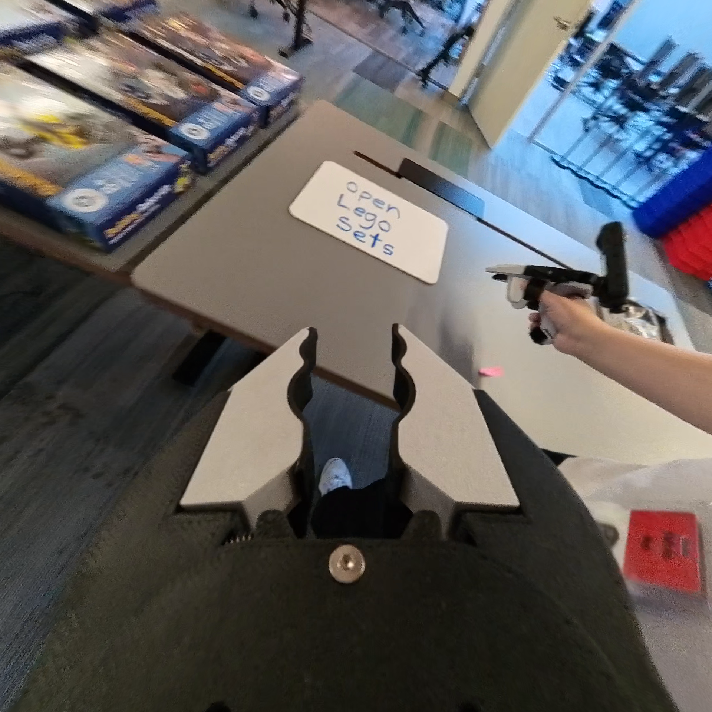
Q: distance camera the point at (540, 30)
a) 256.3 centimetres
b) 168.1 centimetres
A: a) 256.3 centimetres
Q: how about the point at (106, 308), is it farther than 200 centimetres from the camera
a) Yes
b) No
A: b) No
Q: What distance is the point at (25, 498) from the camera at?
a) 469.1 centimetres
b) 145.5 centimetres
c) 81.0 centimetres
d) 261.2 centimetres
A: c) 81.0 centimetres
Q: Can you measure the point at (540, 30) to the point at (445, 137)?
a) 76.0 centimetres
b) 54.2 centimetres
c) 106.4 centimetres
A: c) 106.4 centimetres
